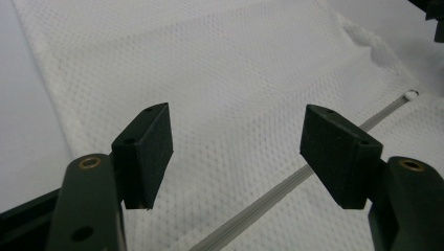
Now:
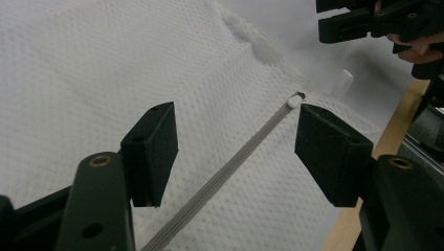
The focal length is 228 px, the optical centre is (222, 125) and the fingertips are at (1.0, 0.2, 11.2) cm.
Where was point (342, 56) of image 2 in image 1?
out of view
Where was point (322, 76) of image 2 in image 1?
[432, 82]
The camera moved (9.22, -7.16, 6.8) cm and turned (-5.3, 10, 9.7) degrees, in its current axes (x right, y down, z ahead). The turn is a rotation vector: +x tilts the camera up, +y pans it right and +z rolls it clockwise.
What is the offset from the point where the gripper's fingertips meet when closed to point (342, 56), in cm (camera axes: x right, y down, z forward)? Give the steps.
Match in image 1: out of view, so can't triangulate
Depth ≈ 30.0 cm
Right of the camera ≈ 16.0 cm
Down from the camera ≈ -9.1 cm
From the fingertips = (right, down, depth) − fingertips = (16.0, -9.1, 30.0) − (1.0, 0.2, 11.2) = (15.0, -9.3, 18.8) cm
Between the fingers? no
